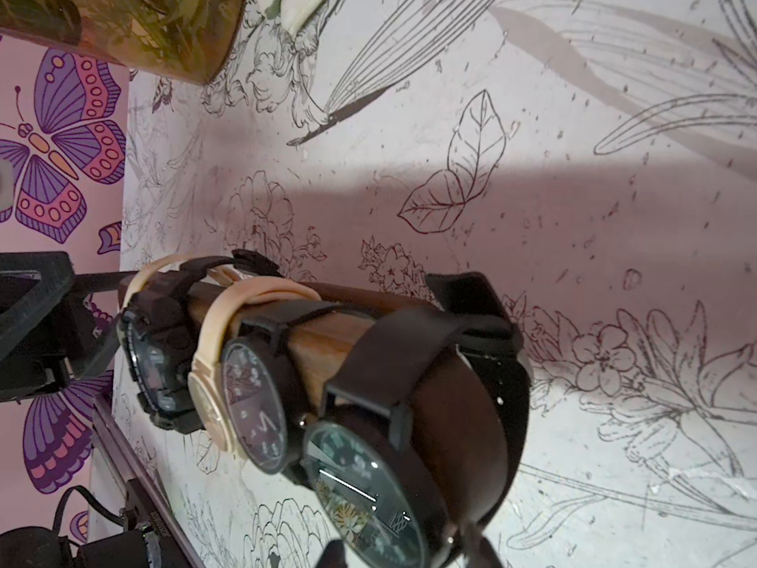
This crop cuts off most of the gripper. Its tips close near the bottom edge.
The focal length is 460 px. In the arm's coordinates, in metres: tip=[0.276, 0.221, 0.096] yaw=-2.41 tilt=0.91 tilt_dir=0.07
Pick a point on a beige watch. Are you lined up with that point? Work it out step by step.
Beige watch: at (258, 289)
Where the gripper would land if lowered vertically: (418, 560)
Gap right in the picture ≈ -0.086 m
Gap up in the picture ≈ 0.058 m
Picture right, in the arm's axes = (cos(yaw), sin(yaw)) = (cos(-2.41), sin(-2.41)) = (-0.744, -0.668)
Picture up, in the arm's axes = (-sin(yaw), cos(yaw)) = (0.668, -0.744)
Move = gap right × picture right + gap up × picture up = -0.086 × (-0.744, -0.668) + 0.058 × (0.668, -0.744) = (0.103, 0.014) m
New position = tip + move = (0.276, 0.221) + (0.103, 0.014) = (0.379, 0.235) m
Distance to move = √(0.103² + 0.014²) = 0.104 m
Lined up (within 0.02 m)? 0.104 ≥ 0.02, so no
